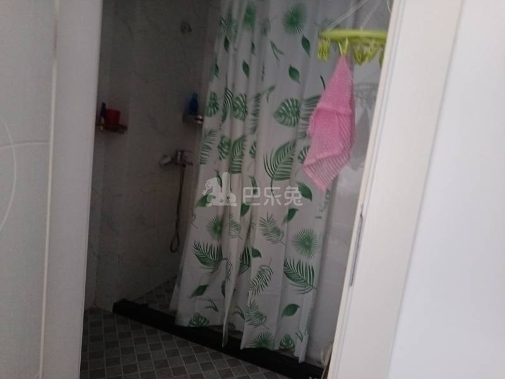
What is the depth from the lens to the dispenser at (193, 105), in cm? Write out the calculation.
Edges: (194, 92), (192, 116)
Real span across the view: about 17.2 cm
Apparent span = sqrt((194 - 192)^2 + (116 - 92)^2) = 24 px
Focal length: about 350 px
Distance from the camera = focal length * real span / apparent span = 350 * 17.2 / 24 = 250.8 cm
